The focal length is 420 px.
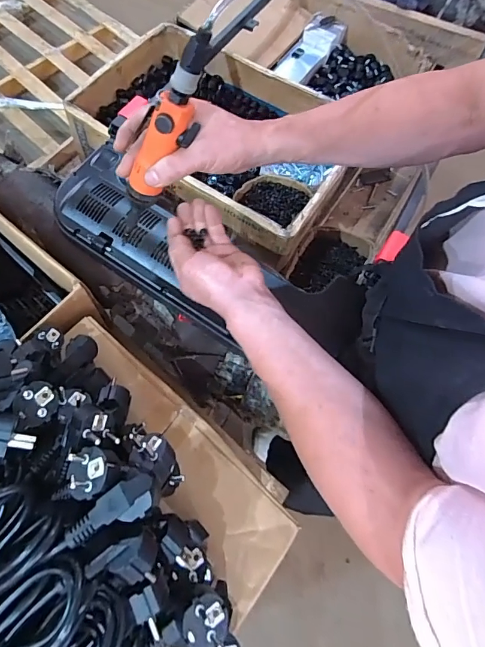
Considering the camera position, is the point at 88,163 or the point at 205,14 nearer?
the point at 88,163

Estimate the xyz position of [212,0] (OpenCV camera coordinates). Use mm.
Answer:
(-74, -824, 918)

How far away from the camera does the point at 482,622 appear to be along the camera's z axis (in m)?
0.287

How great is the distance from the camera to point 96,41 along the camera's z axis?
1.733 metres

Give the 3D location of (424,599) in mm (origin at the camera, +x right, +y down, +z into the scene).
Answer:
(112, 168, 326)

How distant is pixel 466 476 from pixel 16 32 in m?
2.485

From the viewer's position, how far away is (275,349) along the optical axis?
1.482 feet

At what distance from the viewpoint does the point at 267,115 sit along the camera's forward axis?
88.1cm

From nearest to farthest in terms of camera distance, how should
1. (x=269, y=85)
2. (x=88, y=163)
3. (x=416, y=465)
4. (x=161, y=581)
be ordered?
(x=161, y=581) < (x=416, y=465) < (x=88, y=163) < (x=269, y=85)

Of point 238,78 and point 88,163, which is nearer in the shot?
point 88,163

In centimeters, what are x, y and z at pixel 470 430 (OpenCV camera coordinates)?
(14.4, 6.2, 30.8)

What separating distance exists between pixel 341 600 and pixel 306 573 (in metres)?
0.113

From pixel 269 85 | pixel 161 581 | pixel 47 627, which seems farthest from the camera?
pixel 269 85

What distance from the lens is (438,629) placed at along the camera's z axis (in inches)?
12.58

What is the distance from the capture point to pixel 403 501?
0.390 m

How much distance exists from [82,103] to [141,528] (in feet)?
2.505

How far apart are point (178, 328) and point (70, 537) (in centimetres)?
32.1

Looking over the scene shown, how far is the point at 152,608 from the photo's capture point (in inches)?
14.20

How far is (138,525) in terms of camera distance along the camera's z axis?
35.0cm

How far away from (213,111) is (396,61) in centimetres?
81.0

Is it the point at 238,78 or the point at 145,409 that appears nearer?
the point at 145,409

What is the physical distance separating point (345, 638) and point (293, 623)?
14.8cm

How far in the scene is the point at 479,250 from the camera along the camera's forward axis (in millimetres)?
374
